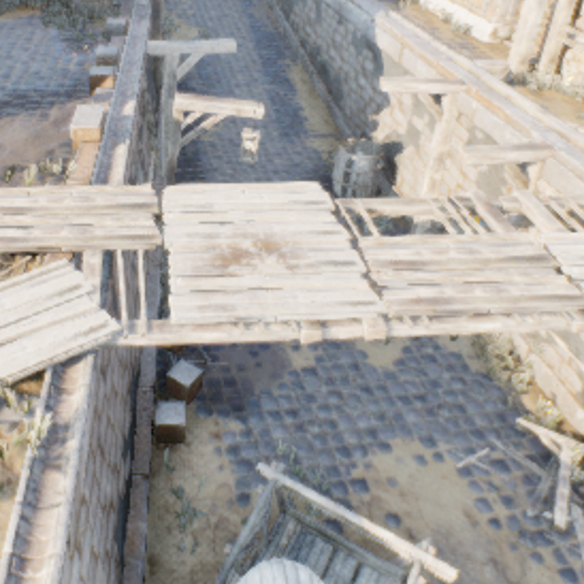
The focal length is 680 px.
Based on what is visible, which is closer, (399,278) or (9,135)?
(399,278)

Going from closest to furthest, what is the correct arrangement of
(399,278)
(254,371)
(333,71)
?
(399,278)
(254,371)
(333,71)

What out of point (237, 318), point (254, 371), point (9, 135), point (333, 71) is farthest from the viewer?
point (333, 71)

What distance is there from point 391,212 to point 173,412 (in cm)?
400

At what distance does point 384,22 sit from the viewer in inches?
585

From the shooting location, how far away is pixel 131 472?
28.8 ft

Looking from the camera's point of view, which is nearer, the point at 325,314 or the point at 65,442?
the point at 65,442

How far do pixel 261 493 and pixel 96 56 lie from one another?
7.89 meters

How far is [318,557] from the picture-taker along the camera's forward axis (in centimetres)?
782

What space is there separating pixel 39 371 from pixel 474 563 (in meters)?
5.84

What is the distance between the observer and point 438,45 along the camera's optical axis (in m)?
14.1

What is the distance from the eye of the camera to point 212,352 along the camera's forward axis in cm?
1119

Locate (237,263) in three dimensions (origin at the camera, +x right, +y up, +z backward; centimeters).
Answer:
(-60, 33, -721)

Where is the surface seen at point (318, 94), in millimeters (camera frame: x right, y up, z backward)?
(705, 5523, -18658)

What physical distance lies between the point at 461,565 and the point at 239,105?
7024 millimetres

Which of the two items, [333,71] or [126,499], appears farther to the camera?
[333,71]

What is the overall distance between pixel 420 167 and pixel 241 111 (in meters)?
4.70

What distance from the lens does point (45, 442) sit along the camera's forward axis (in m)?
5.46

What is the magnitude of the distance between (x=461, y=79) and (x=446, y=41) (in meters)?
2.63

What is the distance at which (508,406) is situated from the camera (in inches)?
440

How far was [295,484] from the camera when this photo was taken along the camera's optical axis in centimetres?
724

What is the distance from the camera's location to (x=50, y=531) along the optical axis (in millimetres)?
4922

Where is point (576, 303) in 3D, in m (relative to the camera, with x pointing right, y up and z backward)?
(2.72, -0.03, -7.37)
